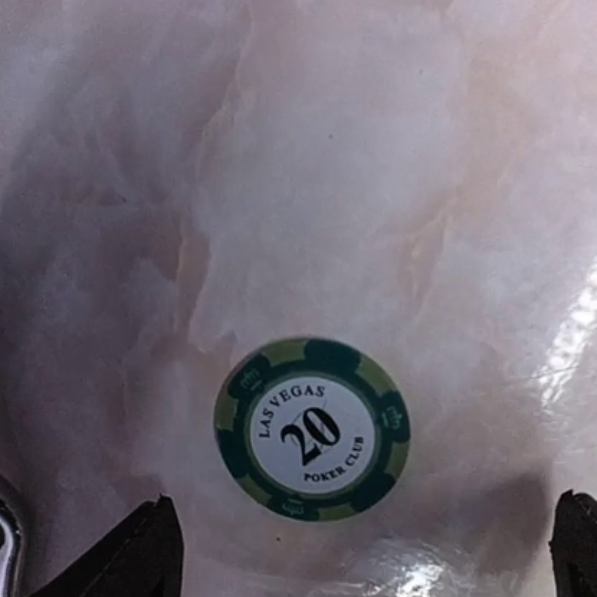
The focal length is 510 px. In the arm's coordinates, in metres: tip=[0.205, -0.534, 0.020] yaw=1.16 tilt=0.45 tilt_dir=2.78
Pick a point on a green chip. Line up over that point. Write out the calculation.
Green chip: at (314, 432)
Spot straight below the gripper: (365, 513)
Offset right in the image ≈ -0.010 m
Offset up in the image ≈ 0.018 m
Image right, in the arm's axes = (cos(yaw), sin(yaw)) = (cos(1.16), sin(1.16)) = (0.399, 0.917)
Image up, in the arm's axes = (-sin(yaw), cos(yaw)) = (-0.917, 0.399)
Move = offset right × image right + offset up × image up = -0.010 × (0.399, 0.917) + 0.018 × (-0.917, 0.399) = (-0.020, -0.002) m
New position = tip + move = (0.205, -0.534) + (-0.020, -0.002) = (0.185, -0.536) m
Distance to move = √((-0.020)² + (-0.002)²) = 0.02010 m
Lined up before the move (within 0.02 m)? 0.02010 ≥ 0.02, so no
